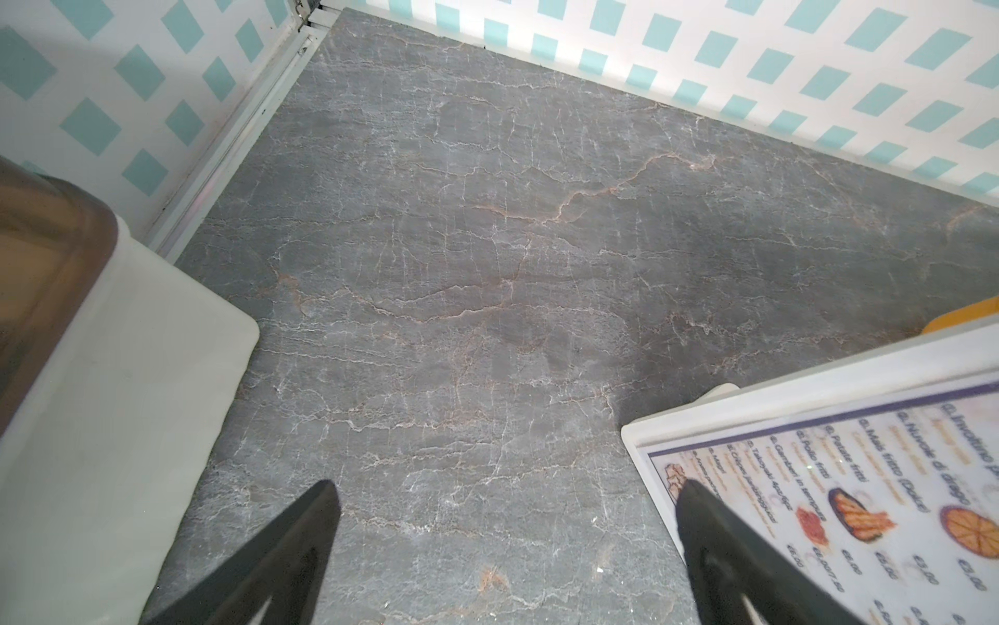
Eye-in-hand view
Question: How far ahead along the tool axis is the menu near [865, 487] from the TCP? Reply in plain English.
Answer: Along where the gripper points, the separation between its tips and the menu near [865, 487] is 33 mm.

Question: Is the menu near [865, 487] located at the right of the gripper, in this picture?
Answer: yes

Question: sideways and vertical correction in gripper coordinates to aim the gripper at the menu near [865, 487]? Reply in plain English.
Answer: To center the menu near [865, 487] on the tool axis, the gripper moves 148 mm to the right and 40 mm down.

